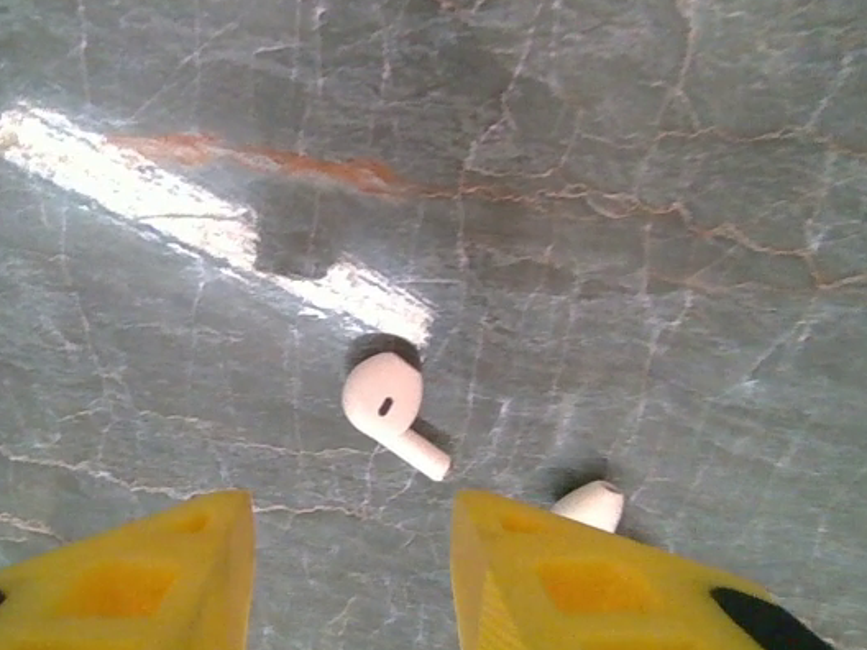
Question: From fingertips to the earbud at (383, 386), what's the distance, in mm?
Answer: ~36 millimeters

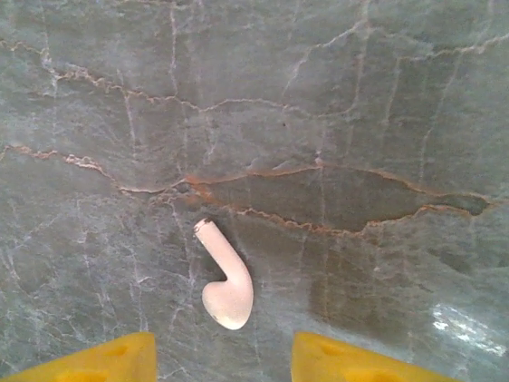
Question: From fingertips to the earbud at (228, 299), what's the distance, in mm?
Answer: ~18 millimeters

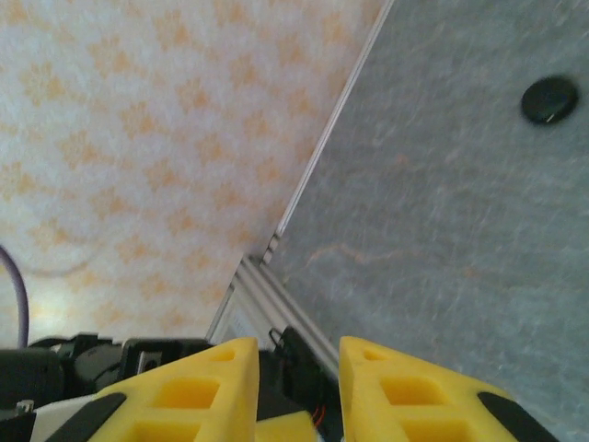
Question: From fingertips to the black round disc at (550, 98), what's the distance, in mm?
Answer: ~390 millimeters

